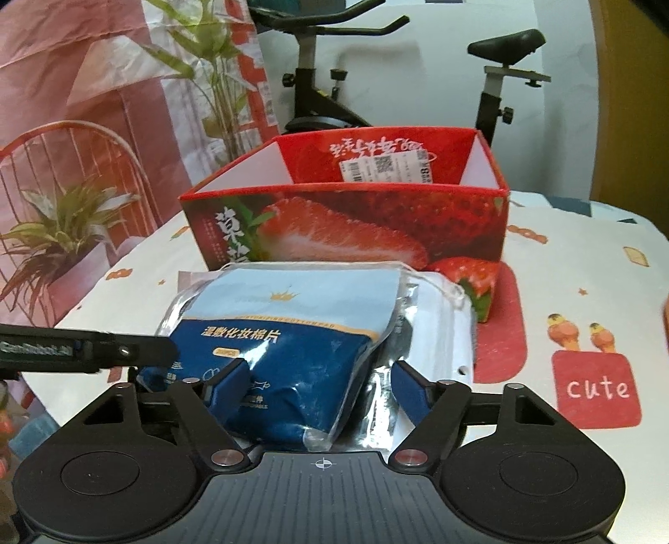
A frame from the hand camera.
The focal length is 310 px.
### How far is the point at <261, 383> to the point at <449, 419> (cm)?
9.8

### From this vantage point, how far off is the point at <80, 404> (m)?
0.259

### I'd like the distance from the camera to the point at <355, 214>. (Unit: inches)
9.2

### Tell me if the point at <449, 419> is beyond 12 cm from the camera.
No

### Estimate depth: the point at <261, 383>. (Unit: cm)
14.6

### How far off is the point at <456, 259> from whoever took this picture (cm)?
22.5

